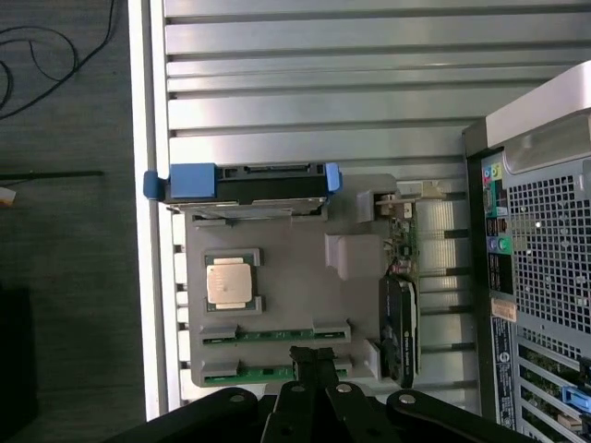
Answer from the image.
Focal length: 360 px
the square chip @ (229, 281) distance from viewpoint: 354 mm.
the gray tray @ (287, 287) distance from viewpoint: 368 mm.
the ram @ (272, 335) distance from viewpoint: 355 mm.
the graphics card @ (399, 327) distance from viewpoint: 300 mm.
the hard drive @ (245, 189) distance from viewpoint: 222 mm.
